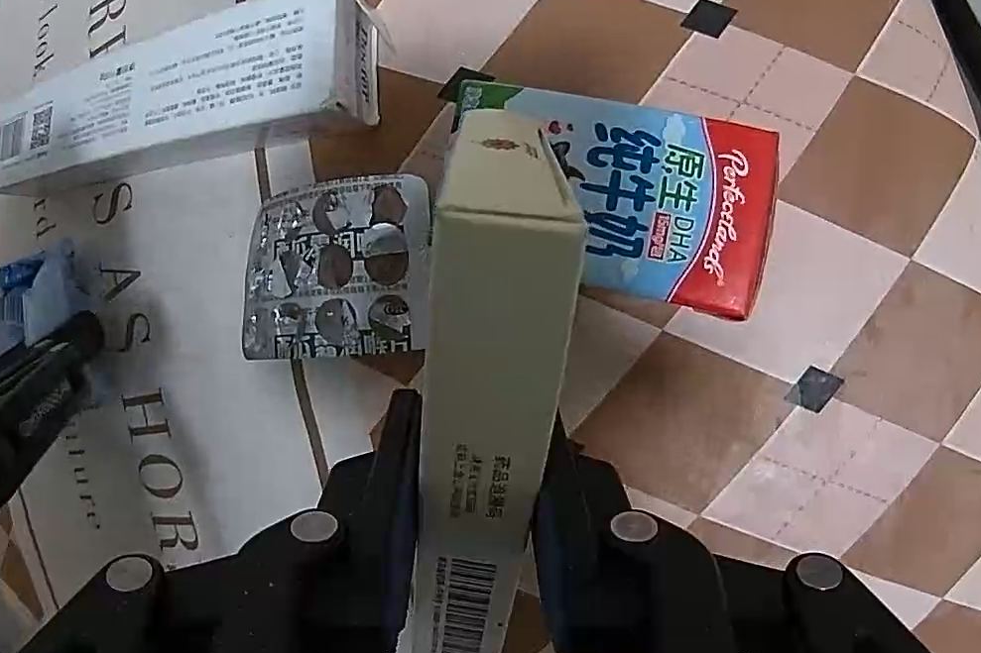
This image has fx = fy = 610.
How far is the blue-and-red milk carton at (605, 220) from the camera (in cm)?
14.8
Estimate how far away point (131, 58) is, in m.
0.186
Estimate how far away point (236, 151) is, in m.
0.202
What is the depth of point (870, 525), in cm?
14.1
